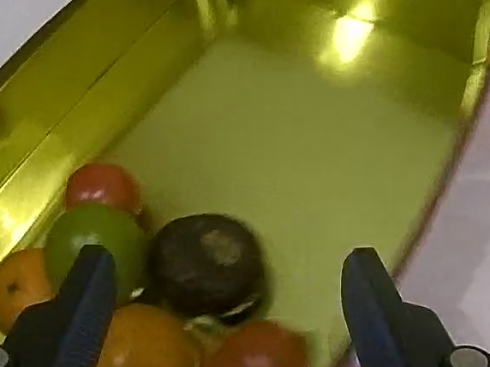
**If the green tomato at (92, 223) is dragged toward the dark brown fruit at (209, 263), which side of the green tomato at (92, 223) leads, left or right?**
Right.

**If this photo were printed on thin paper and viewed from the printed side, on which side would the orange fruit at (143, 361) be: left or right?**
Left.

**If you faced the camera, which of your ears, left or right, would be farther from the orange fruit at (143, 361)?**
Left.

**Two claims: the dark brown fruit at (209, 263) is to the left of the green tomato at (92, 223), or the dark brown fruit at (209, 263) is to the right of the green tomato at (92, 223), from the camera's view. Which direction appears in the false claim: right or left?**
Left.

